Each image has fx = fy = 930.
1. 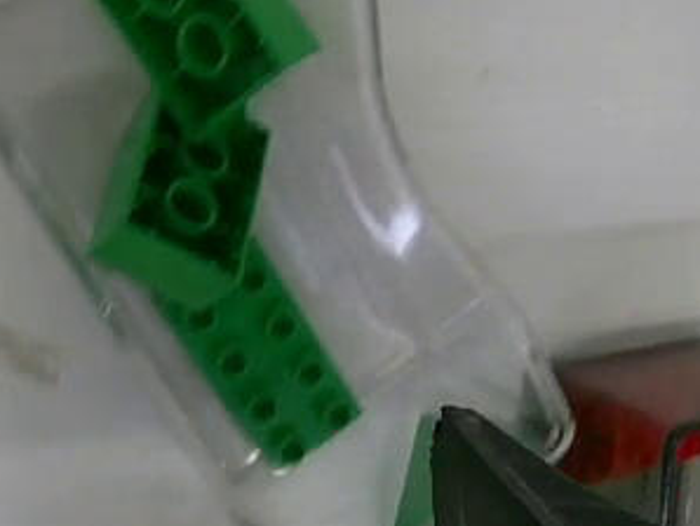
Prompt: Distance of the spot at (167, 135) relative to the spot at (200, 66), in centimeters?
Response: 2.0 cm

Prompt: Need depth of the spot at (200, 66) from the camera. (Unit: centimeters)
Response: 20.1 cm

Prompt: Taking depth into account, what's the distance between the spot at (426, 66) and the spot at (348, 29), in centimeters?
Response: 2.6 cm

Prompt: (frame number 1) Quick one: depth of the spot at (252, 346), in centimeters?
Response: 24.1 cm

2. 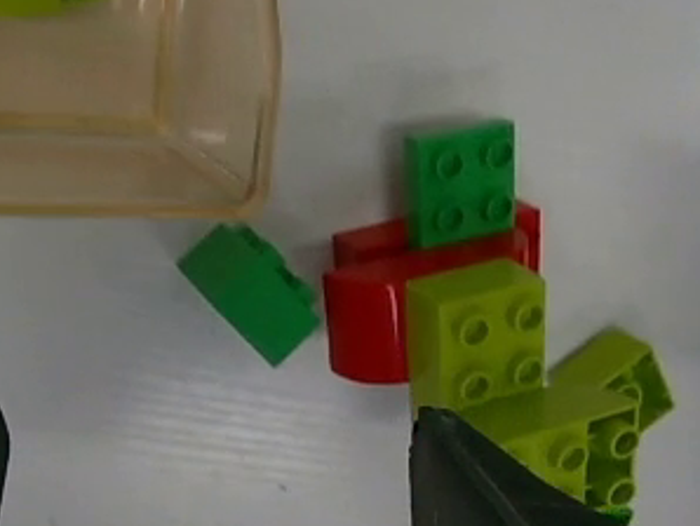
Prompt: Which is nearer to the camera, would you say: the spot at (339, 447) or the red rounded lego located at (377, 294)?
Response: The red rounded lego located at (377, 294)

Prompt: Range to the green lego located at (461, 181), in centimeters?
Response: 27.5 cm

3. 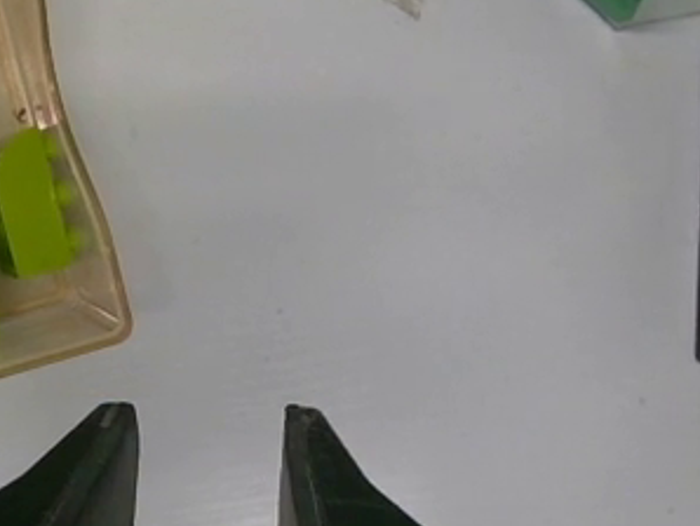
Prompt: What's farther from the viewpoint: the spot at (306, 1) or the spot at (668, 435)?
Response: The spot at (668, 435)

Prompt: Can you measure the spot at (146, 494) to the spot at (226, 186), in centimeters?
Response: 12.5 cm

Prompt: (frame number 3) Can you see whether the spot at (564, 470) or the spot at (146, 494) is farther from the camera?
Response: The spot at (564, 470)

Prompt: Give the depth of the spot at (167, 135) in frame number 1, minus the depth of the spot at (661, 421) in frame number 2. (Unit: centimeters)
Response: -17.0 cm

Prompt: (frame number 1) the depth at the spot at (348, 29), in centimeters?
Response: 25.0 cm

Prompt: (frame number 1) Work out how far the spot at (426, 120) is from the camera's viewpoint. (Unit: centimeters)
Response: 26.6 cm

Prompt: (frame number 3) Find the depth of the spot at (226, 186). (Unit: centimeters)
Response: 35.9 cm

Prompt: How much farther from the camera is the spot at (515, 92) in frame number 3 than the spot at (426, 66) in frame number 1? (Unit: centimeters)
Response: 15.5 cm

